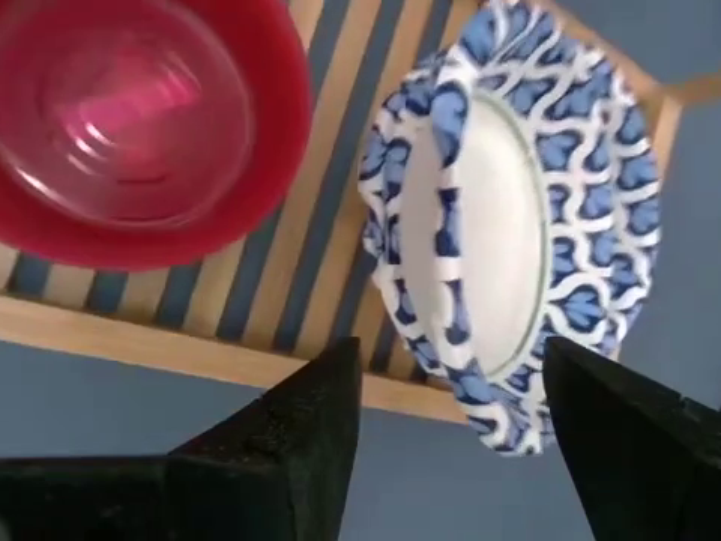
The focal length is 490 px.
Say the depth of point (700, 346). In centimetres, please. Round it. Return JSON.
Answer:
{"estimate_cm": 38}
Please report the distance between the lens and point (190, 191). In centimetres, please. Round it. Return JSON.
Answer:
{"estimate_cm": 20}
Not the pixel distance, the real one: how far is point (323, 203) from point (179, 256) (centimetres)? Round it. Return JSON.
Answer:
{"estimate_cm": 9}
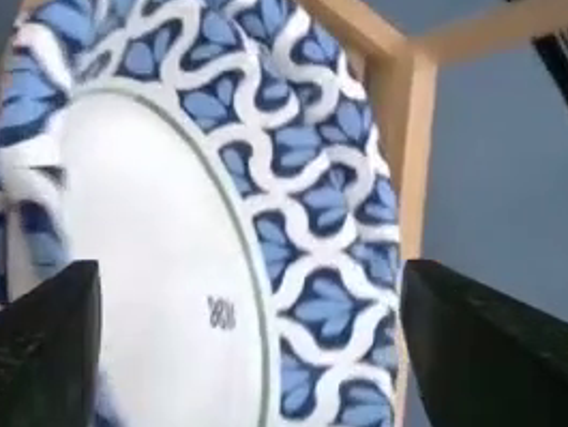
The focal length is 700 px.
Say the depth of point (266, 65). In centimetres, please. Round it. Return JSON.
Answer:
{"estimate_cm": 23}
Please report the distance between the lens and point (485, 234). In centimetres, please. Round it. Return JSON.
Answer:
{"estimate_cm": 43}
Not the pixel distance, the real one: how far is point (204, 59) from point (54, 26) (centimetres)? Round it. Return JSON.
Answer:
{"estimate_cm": 6}
